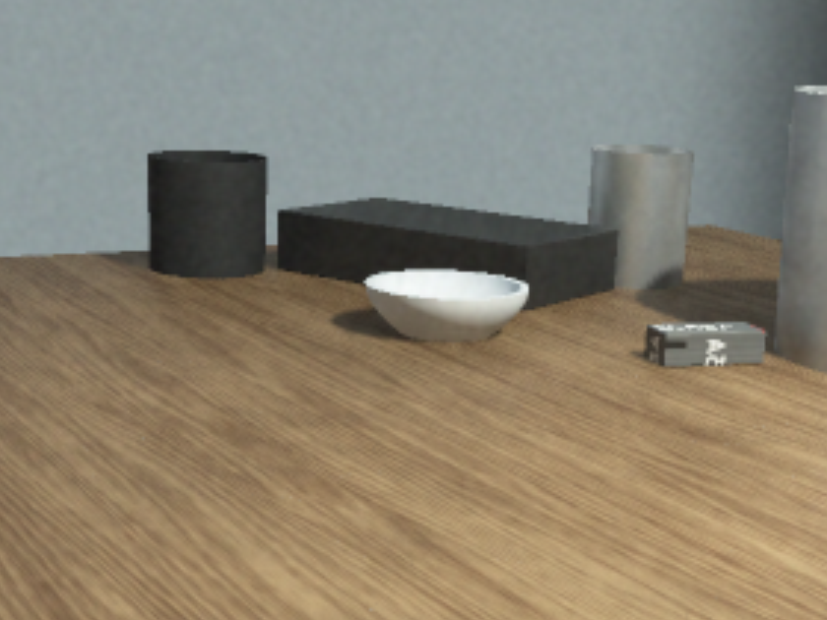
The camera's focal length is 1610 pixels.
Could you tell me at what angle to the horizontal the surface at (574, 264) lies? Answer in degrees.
90
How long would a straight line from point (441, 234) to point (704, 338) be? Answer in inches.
7.8
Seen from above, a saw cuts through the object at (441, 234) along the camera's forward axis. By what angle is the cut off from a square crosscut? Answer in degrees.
37
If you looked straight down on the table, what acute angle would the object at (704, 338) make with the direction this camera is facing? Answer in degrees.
72
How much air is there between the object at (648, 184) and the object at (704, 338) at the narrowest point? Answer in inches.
7.0
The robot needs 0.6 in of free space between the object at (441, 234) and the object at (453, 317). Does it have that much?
Yes.
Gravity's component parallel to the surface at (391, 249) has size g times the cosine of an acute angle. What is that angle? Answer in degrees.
0
